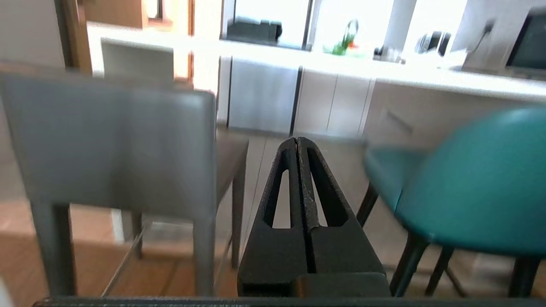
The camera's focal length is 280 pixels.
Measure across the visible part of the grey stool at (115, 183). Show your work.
Actual size ≈ 35.9 cm
Endpoints: (24, 183), (216, 184)
Size in pixels = √((216 - 24)² + (184 - 183)²) = 192 px
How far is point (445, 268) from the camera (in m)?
1.00
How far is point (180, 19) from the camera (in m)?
4.28
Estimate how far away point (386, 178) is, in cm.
68.4
